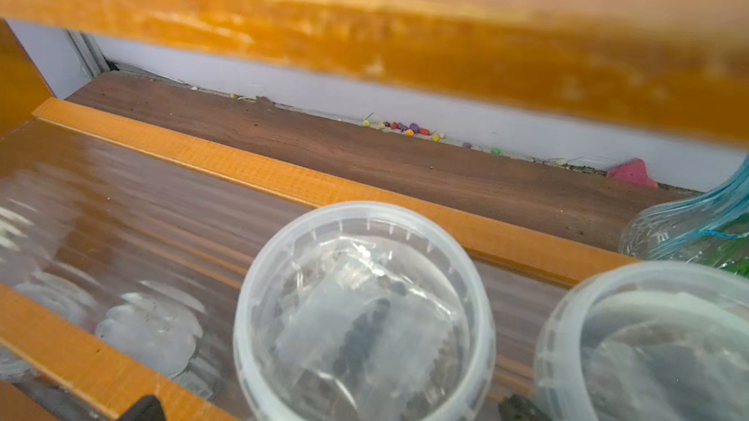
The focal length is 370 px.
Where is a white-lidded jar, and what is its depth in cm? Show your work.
Pixel: (365, 331)
Edge pixels: (234, 344), (494, 338)
Span in the image = sqrt((494 - 234)^2 + (344 - 338)^2) = 260 px
Physical span: about 6.4 cm
Distance = focal length * physical span / span in the image = 370 * 6.4 / 260 = 9.1 cm
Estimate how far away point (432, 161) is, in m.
0.451
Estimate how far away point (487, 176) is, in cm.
42.6
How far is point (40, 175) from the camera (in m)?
0.247
